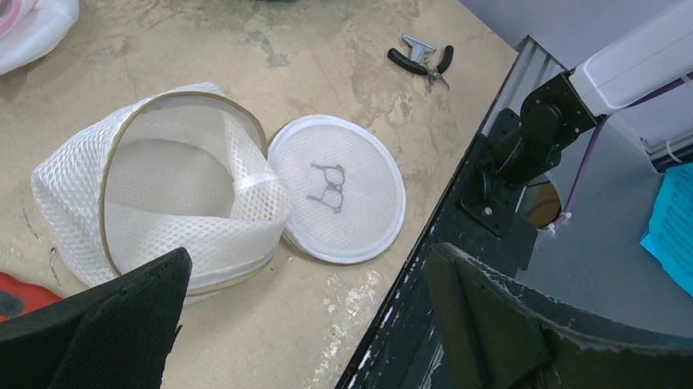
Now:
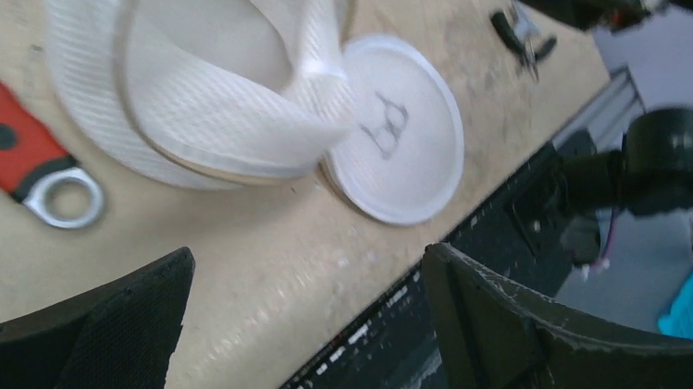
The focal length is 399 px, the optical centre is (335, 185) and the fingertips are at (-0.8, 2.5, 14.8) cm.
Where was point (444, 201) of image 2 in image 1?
[399, 225]
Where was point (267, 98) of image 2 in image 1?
[217, 224]
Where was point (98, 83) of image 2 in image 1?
[98, 260]
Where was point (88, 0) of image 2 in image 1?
[74, 220]
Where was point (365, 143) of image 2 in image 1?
[316, 208]
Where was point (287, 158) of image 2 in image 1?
[252, 256]
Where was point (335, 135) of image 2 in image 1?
[280, 225]
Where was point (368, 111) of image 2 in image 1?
[310, 181]
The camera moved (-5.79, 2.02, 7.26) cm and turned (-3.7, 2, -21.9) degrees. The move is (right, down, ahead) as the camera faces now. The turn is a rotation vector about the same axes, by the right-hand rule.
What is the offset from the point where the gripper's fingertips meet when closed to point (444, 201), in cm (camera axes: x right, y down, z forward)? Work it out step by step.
Same point in image 1: (399, 225)
Lens distortion: small
Without the rotation = (399, 225) rotated by (3.7, -2, 21.9) degrees = (370, 218)
Disparity in x = 370 − 444 = -74 px
Pixels from centre = 370 − 335 = 35 px
Depth = (focal length × move right − pixels from centre × move ahead) ÷ disparity = (399 × (-5.79) − 35 × 7.26) ÷ (-74) = (-2310.21 − 254.1) ÷ (-74) = -2564.31 ÷ (-74) = 34.7 cm
Right of the camera = (x − centre x) × depth ÷ focal length = (444 − 335) × 34.7 ÷ 399 = 9.5 cm
Down from the camera = (y − centre y) × depth ÷ focal length = (201 − 185) × 34.7 ÷ 399 = 1.4 cm
From the fingertips = (right, down, depth) − fingertips = (9.5, 1.4, 34.7) − (-0.8, 2.5, 14.8) = (10.3, -1.1, 19.9) cm
Between the fingers? no
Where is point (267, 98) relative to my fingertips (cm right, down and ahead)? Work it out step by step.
Same point in image 1: (217, 224)
Lens distortion: small
Without the rotation = (217, 224) rotated by (3.7, -2, 21.9) degrees = (201, 149)
Disparity in x = 201 − 267 = -66 px
Pixels from centre = 201 − 335 = -134 px
Depth = (focal length × move right − pixels from centre × move ahead) ÷ disparity = (399 × (-5.79) − (-134) × 7.26) ÷ (-66) = (-2310.21 − (-972.84)) ÷ (-66) = -1337.37 ÷ (-66) = 20.3 cm
Right of the camera = (x − centre x) × depth ÷ focal length = (267 − 335) × 20.3 ÷ 399 = -3.5 cm
Down from the camera = (y − centre y) × depth ÷ focal length = (98 − 185) × 20.3 ÷ 399 = -4.4 cm
From the fingertips = (right, down, depth) − fingertips = (-3.5, -4.4, 20.3) − (-0.8, 2.5, 14.8) = (-2.7, -6.9, 5.5) cm
Between the fingers? no
